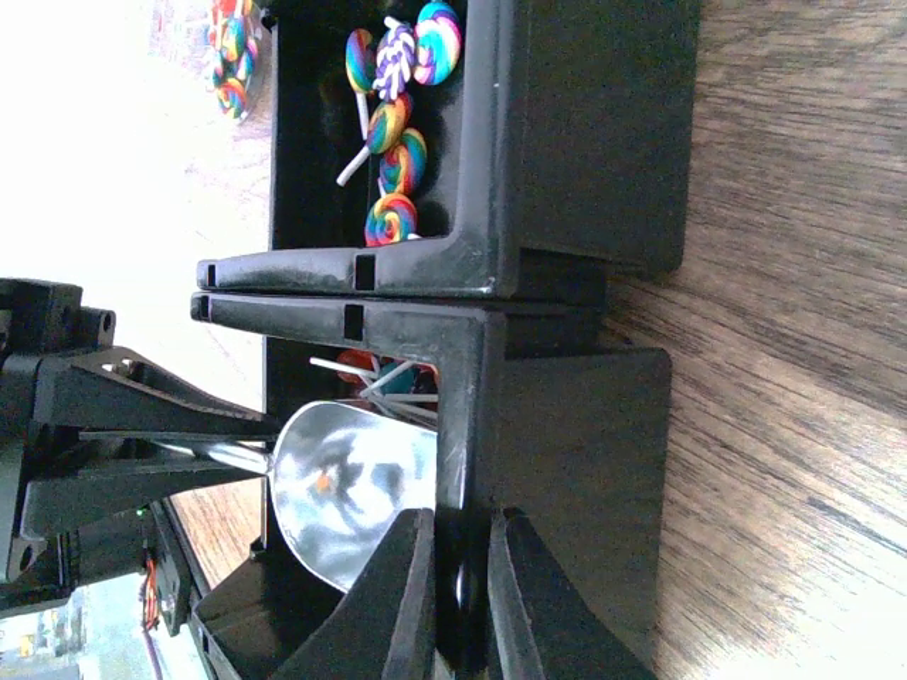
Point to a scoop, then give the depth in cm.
(x=356, y=495), 18 cm
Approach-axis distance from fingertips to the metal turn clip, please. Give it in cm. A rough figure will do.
Not in view.
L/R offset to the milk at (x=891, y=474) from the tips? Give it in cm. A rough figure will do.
Milk not found.
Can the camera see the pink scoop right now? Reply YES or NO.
NO.
